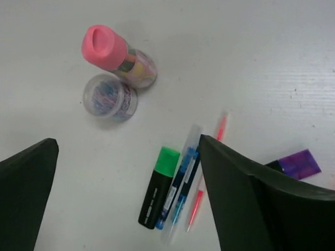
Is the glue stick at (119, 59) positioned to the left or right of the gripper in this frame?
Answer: left
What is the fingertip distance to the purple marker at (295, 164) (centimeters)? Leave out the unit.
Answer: 21.1
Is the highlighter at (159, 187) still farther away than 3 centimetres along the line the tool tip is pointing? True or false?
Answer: True
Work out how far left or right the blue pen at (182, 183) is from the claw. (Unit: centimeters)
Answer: right by 6.2
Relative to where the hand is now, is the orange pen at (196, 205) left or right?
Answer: right
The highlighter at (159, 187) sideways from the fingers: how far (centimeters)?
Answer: right by 3.3
